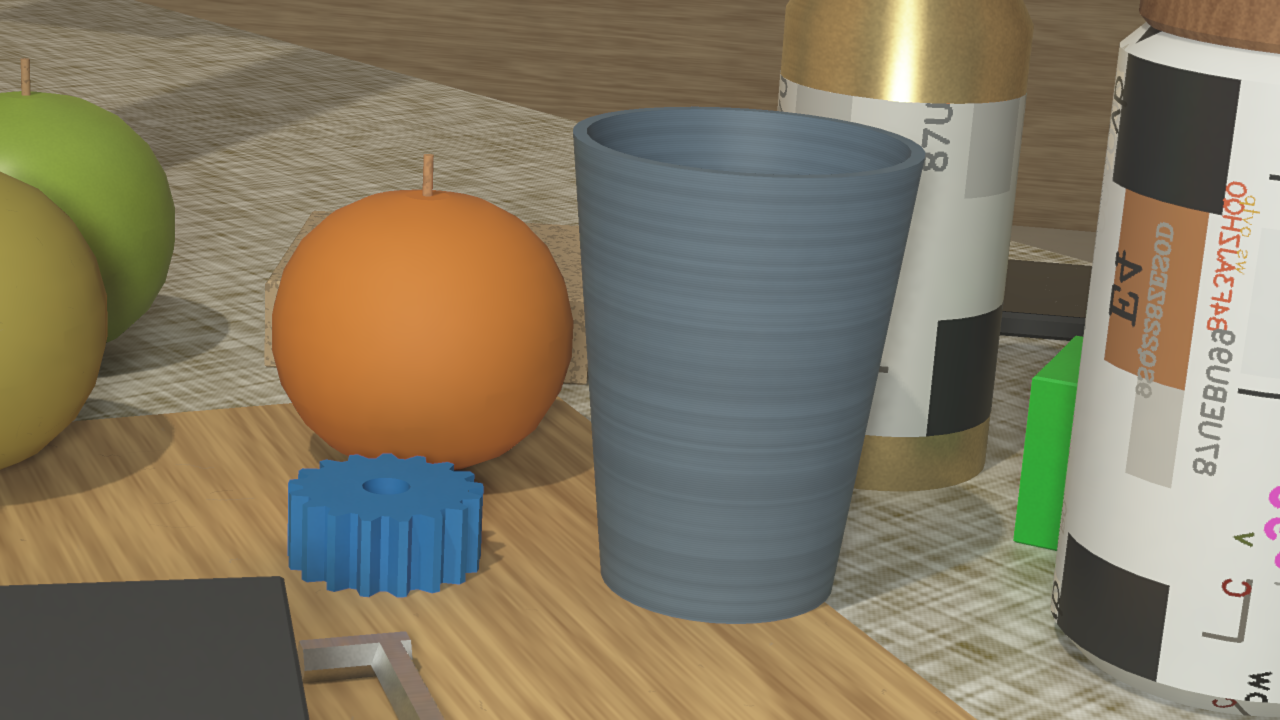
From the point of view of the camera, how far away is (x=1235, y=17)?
40.4cm

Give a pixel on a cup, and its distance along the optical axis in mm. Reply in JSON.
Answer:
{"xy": [734, 345], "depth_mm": 436}

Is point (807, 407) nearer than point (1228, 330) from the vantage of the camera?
No

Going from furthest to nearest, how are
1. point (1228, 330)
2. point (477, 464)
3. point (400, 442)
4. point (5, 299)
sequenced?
point (477, 464)
point (400, 442)
point (5, 299)
point (1228, 330)

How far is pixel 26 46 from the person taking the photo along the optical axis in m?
1.136

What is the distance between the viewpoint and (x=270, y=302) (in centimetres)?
61.9

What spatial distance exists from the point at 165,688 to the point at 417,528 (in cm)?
16.3

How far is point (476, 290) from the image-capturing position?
507 mm

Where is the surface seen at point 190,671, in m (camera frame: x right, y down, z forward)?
(-0.065, 0.045, 0.310)

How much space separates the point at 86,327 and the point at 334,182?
1.206 feet

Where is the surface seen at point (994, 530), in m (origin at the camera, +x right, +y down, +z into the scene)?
(0.088, 0.042, 0.533)

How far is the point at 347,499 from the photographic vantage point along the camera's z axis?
0.471 meters

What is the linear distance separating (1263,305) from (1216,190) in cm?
2.4

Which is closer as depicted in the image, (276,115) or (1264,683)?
(1264,683)

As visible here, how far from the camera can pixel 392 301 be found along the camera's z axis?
19.80 inches

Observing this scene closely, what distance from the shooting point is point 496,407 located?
514mm

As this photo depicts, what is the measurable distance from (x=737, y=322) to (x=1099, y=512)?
86mm

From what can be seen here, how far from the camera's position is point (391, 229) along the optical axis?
51.2cm
